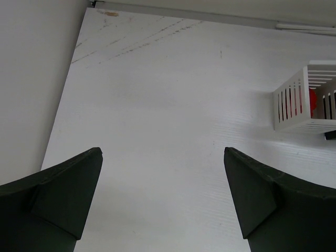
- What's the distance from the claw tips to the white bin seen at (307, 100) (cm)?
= 22.1
